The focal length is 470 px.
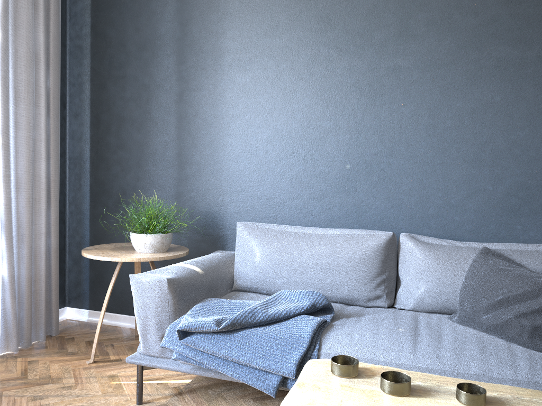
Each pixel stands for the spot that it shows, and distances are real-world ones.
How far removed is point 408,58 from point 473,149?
1.99ft

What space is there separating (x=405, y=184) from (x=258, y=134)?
0.92 m

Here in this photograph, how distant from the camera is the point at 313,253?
7.86ft

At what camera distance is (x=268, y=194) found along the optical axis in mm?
2848

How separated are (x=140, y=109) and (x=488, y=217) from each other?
7.26ft

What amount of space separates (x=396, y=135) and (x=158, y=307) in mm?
1556

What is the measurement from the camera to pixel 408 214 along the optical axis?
2606 mm

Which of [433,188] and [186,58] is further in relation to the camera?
[186,58]

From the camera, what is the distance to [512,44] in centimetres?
240

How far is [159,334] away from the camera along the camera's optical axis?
6.82 feet

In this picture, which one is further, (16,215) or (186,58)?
(186,58)

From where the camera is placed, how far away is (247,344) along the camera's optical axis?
6.22 feet

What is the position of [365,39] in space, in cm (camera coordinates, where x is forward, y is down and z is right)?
(263, -96, 53)

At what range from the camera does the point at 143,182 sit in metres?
3.11

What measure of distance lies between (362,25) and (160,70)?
1.30 meters

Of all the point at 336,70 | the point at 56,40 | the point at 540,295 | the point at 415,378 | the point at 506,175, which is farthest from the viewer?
the point at 56,40

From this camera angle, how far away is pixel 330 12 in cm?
268

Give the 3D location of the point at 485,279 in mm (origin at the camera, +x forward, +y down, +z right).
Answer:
(1998, 296, 914)

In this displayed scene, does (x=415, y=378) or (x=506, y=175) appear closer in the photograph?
(x=415, y=378)

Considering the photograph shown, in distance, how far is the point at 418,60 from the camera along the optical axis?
8.35 ft

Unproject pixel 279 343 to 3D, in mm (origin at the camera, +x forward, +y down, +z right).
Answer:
(1880, 533, 35)

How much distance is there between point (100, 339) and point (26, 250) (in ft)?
2.32

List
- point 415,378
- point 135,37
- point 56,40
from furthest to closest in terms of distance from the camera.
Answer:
1. point 135,37
2. point 56,40
3. point 415,378
